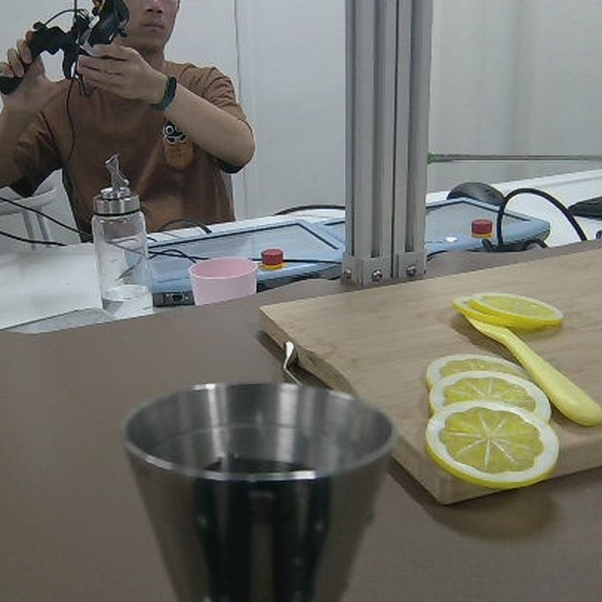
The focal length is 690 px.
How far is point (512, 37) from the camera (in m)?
2.43
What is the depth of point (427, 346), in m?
0.44
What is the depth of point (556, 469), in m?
0.32
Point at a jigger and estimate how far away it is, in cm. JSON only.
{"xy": [202, 448], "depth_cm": 18.3}
